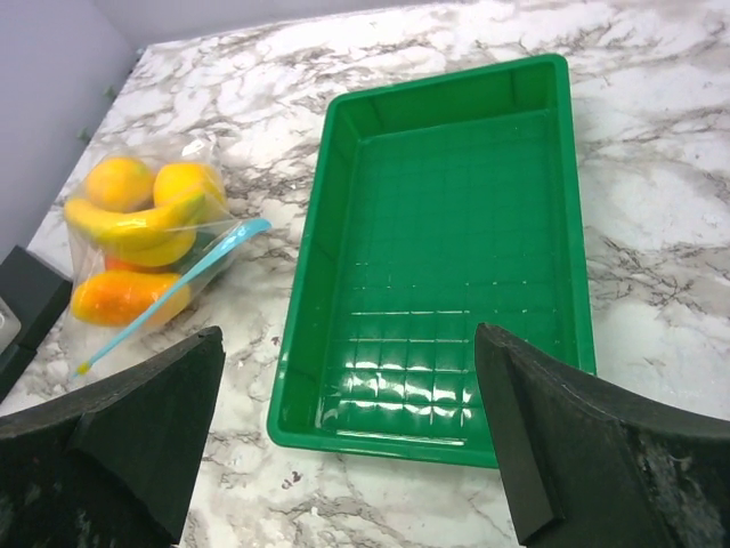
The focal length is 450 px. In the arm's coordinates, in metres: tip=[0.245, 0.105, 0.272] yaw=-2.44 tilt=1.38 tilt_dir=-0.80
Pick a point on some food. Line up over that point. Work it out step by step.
Food: pixel (118, 185)
Where the gripper would land: (471, 443)
Error right in the image ≈ -0.314 m
Error up in the image ≈ 0.252 m
Image right, in the arm's axes = (cos(yaw), sin(yaw)) = (cos(-2.44), sin(-2.44)) = (-0.764, -0.645)
Image up, in the arm's axes = (-sin(yaw), cos(yaw)) = (0.645, -0.764)
Move = error right · image right + error up · image up = -0.314 · (-0.764, -0.645) + 0.252 · (0.645, -0.764) = (0.402, 0.010) m
New position = tip + move = (0.245, 0.105) + (0.402, 0.010) = (0.647, 0.115) m
Distance to move = √(0.402² + 0.010²) = 0.402 m
Lined up to begin with (within 0.02 m)? 0.402 ≥ 0.02, so no
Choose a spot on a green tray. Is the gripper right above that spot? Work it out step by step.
Green tray: pixel (445, 228)
Where the gripper would land: (471, 443)
Error right in the image ≈ -0.001 m
Error up in the image ≈ 0.204 m
Image right, in the arm's axes = (cos(yaw), sin(yaw)) = (cos(-2.44), sin(-2.44)) = (-0.764, -0.645)
Image up, in the arm's axes = (-sin(yaw), cos(yaw)) = (0.645, -0.764)
Move = error right · image right + error up · image up = -0.001 · (-0.764, -0.645) + 0.204 · (0.645, -0.764) = (0.132, -0.155) m
New position = tip + move = (0.245, 0.105) + (0.132, -0.155) = (0.377, -0.050) m
Distance to move = √(0.132² + (-0.155)²) = 0.204 m
Lined up (within 0.02 m)? 0.204 ≥ 0.02, so no
